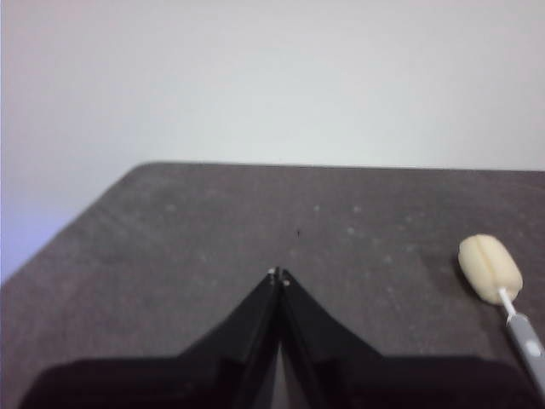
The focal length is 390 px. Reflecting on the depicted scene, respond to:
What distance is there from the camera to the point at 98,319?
0.395 meters

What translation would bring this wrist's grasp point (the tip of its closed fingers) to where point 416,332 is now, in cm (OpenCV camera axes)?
(13.7, 9.9, 25.2)

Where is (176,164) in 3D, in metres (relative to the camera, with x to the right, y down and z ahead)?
(-0.212, -0.085, 0.802)

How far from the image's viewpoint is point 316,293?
1.430 ft

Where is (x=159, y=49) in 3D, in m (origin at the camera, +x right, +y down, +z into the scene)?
(-0.217, -0.283, 0.706)

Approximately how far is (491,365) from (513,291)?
16.41 inches

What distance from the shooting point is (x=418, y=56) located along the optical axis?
0.689 m

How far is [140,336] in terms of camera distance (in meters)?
0.376

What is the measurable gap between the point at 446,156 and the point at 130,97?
62.8 centimetres

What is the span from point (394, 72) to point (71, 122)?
2.061ft

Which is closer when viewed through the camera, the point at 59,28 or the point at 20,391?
the point at 20,391

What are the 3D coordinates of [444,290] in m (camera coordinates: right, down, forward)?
(0.190, 0.098, 0.446)

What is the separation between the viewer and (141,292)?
43.4cm

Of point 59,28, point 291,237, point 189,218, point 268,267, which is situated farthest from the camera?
point 59,28

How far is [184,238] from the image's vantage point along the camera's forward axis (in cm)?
53.9

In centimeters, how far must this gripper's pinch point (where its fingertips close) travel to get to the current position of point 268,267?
35.0

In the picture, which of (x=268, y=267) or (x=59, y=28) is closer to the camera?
(x=268, y=267)

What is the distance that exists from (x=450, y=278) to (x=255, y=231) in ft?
0.858

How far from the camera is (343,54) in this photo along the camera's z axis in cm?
69.3

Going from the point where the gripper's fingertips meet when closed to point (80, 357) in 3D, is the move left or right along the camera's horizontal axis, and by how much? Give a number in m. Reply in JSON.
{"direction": "left", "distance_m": 0.180}

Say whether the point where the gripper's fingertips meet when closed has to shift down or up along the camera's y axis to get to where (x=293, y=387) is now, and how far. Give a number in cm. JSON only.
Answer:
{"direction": "down", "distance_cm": 2.0}

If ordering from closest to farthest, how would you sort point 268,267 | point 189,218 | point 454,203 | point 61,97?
point 268,267, point 189,218, point 454,203, point 61,97

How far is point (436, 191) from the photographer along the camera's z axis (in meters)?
0.692

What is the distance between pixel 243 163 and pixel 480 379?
76.0 cm

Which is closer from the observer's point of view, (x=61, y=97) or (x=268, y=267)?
(x=268, y=267)

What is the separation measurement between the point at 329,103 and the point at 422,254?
1.158 ft

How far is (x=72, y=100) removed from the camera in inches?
29.62
